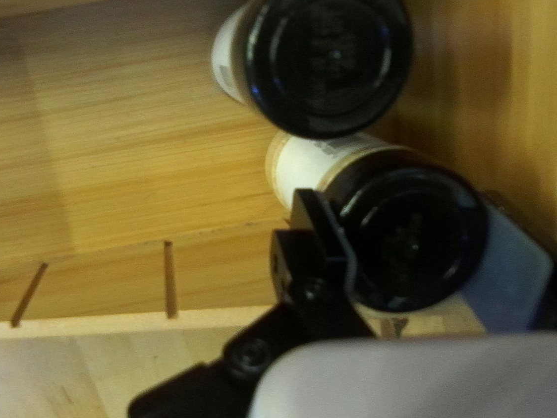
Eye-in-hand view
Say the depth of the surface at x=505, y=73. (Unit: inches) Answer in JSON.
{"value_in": 7.1}
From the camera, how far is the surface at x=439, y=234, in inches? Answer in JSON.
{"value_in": 5.7}
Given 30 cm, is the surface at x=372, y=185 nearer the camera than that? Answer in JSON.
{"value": true}
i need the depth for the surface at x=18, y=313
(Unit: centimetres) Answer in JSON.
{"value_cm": 19.5}
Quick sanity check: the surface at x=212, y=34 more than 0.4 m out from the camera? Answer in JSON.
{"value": false}
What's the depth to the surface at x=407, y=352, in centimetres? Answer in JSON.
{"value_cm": 9.4}
